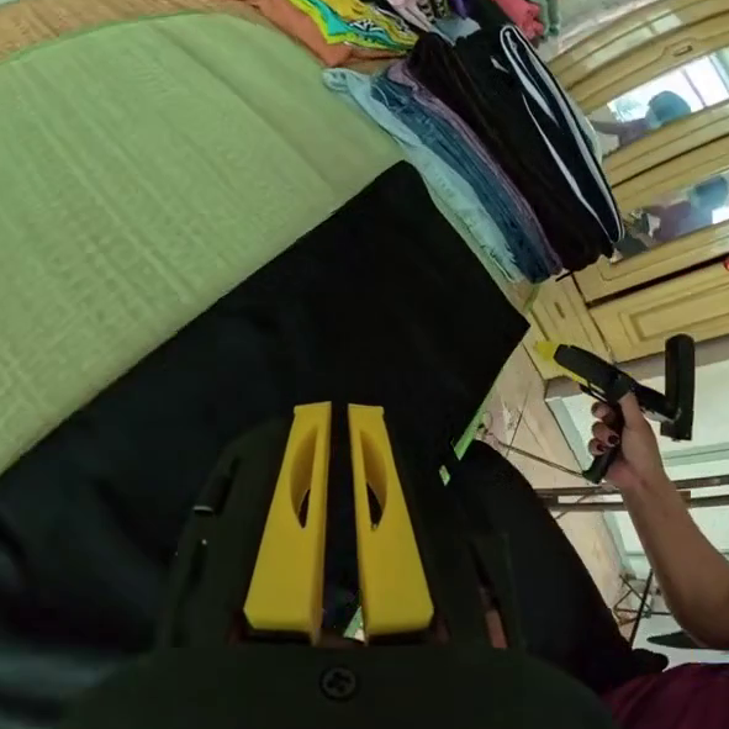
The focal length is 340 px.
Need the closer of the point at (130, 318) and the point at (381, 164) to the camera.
point at (130, 318)

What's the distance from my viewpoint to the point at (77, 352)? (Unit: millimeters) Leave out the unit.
287

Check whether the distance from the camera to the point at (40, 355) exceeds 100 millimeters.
yes

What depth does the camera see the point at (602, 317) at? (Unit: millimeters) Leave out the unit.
2163

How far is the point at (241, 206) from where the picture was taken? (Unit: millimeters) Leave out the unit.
458

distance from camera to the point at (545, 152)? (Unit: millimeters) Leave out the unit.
610

